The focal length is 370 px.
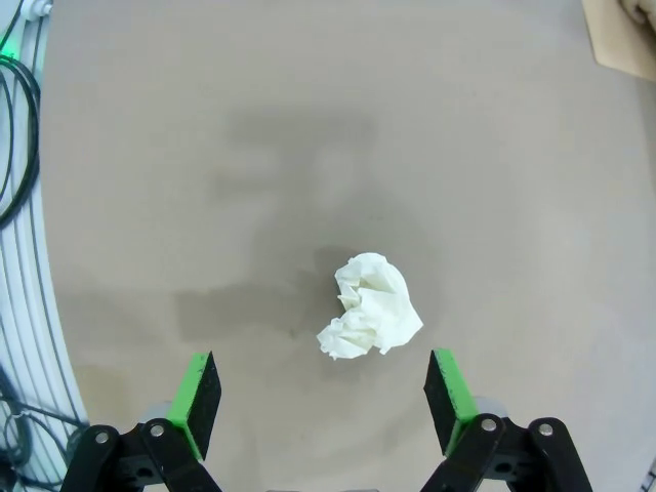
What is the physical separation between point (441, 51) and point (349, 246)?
0.131 meters

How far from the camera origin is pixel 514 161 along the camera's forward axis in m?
0.209

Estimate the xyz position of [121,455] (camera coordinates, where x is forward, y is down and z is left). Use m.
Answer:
(0.079, 0.054, 0.056)

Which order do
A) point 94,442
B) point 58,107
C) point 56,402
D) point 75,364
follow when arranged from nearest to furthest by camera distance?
point 94,442 < point 58,107 < point 75,364 < point 56,402

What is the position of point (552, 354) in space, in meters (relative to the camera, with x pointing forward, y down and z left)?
(0.236, 0.073, -0.166)

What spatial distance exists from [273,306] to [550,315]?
19.1cm

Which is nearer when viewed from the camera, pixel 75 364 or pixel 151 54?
pixel 151 54

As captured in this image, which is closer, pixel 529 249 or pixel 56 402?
pixel 529 249

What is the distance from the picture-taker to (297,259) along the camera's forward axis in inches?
8.15

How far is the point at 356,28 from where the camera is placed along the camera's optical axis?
0.616 ft

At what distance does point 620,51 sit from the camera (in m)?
0.202

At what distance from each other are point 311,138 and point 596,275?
0.227 metres

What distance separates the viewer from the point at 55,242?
0.190m

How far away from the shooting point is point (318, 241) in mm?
206

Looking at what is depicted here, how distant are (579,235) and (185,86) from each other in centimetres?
27.4

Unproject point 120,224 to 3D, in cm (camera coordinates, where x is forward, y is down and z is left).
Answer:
(19.4, -1.8, 12.2)

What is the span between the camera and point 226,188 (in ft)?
0.645

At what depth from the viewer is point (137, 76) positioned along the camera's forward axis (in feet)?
0.590

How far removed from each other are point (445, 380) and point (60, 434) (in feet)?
1.629

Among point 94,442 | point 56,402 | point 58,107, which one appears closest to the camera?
point 94,442

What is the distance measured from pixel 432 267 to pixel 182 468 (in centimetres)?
17.7

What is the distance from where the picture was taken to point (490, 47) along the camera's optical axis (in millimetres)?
196
